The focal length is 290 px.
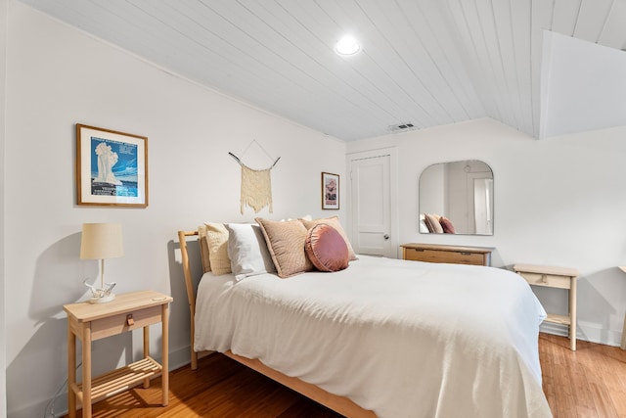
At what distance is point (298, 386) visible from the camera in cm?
170

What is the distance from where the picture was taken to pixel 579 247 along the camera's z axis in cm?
290

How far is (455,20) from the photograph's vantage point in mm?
1600

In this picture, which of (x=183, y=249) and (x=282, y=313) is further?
(x=183, y=249)

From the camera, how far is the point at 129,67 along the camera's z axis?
2107mm

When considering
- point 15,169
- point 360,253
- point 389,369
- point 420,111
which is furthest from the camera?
point 360,253

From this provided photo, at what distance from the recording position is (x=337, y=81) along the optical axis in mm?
2496

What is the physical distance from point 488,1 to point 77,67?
7.71 ft

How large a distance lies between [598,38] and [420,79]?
135 cm

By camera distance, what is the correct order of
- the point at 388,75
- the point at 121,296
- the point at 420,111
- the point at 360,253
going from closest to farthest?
the point at 121,296 < the point at 388,75 < the point at 420,111 < the point at 360,253

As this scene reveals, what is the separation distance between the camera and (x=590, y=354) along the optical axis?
2.56 m

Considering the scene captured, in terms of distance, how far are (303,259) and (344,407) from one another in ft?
3.46

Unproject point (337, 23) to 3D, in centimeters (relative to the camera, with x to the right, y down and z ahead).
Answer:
(15, -108, 172)

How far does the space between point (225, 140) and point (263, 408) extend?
2.16 metres

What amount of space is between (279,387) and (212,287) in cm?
85

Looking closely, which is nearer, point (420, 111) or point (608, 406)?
point (608, 406)

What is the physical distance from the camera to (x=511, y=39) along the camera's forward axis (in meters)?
1.55

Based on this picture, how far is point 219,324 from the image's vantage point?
2.08 metres

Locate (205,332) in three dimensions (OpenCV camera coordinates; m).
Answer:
(-0.79, 0.91, 2.17)

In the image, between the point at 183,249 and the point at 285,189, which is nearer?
the point at 183,249

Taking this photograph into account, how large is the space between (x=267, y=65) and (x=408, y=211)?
2.61 meters

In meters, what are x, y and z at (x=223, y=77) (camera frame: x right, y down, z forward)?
(-0.74, -1.08, 2.44)

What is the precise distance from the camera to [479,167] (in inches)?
136
